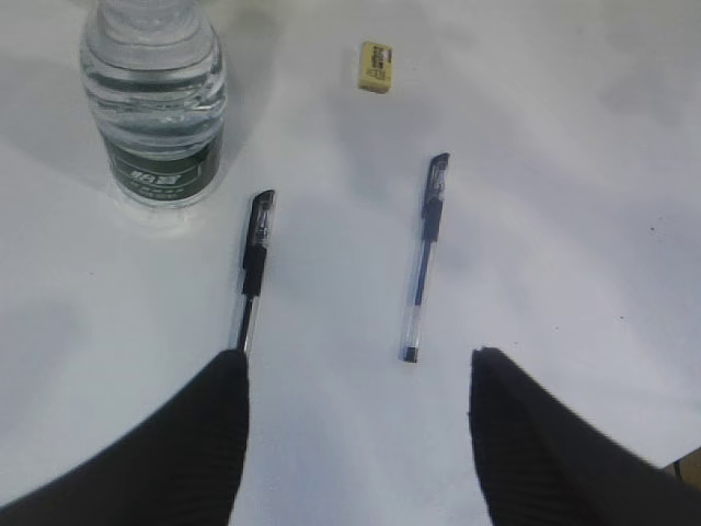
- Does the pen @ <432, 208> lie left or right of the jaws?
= right
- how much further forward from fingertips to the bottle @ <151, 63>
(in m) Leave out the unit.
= 0.109
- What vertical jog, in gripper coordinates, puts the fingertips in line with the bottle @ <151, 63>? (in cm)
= 6.4 up
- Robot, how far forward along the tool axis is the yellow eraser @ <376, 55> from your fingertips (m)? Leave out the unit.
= 0.308
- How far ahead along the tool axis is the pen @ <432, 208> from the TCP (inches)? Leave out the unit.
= 10.0
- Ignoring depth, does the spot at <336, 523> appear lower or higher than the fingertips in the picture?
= lower
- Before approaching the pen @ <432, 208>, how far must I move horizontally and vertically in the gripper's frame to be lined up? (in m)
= 0.052 right; 0.037 down
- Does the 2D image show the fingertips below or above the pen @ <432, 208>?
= below
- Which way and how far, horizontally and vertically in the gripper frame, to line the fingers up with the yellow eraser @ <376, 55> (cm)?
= 1.3 right; 6.1 up
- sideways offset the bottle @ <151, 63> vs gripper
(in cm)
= 7.6 left
